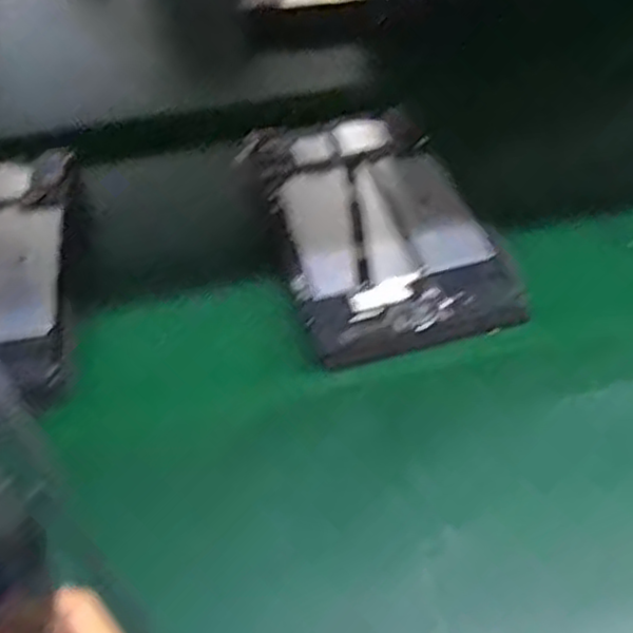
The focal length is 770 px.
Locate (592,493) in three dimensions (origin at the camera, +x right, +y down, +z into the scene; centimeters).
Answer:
(17.3, 11.0, 47.1)

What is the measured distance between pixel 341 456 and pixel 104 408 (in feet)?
0.485

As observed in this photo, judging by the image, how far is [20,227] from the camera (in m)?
0.596

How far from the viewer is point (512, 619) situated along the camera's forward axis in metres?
0.440

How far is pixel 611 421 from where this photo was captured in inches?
19.12

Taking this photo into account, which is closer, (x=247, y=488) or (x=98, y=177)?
(x=247, y=488)

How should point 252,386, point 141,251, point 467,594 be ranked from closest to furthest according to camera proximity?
point 467,594 < point 252,386 < point 141,251

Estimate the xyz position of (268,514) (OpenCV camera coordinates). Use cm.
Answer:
(-2.8, 11.7, 45.9)

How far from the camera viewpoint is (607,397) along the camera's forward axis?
0.496 m

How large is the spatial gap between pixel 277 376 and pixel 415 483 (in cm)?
11.3

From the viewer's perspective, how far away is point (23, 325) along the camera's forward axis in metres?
0.527

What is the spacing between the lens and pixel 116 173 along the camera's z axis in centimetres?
63.7

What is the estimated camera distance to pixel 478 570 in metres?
0.453

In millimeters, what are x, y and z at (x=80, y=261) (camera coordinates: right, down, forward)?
(-170, -40, 570)

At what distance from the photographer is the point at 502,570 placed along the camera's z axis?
1.489ft

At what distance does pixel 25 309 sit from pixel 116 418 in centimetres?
11.8

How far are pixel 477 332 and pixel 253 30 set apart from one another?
431 millimetres

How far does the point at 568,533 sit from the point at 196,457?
0.231 meters

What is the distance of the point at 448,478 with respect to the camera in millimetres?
479

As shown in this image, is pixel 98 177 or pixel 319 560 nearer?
pixel 319 560

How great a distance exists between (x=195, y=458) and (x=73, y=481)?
0.227 feet

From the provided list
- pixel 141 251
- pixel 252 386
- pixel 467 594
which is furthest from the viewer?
pixel 141 251

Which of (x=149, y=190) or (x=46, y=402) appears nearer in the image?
(x=46, y=402)
